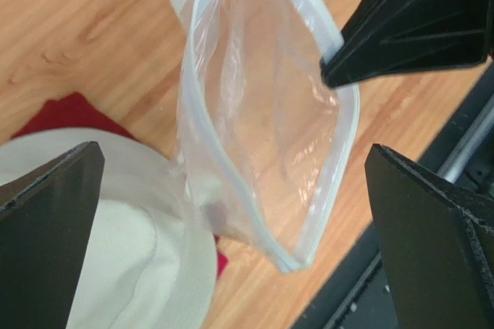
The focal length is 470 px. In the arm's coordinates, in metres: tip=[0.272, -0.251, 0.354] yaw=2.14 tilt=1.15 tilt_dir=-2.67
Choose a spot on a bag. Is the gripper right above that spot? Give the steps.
Bag: at (296, 126)
Where the gripper would land: (171, 197)
Offset right in the picture ≈ 0.064 m
Offset up in the picture ≈ 0.039 m
Picture right, in the arm's axes = (cos(yaw), sin(yaw)) = (cos(2.14), sin(2.14)) = (-0.539, 0.842)
Picture up, in the arm's axes = (-sin(yaw), cos(yaw)) = (-0.842, -0.539)
Move = offset right × picture right + offset up × picture up = 0.064 × (-0.539, 0.842) + 0.039 × (-0.842, -0.539) = (-0.067, 0.033) m
Target = tip + move = (0.272, -0.251) + (-0.067, 0.033) = (0.205, -0.218) m
Length of the move = √((-0.067)² + 0.033²) = 0.075 m
Lined up (within 0.02 m)? 0.075 ≥ 0.02, so no
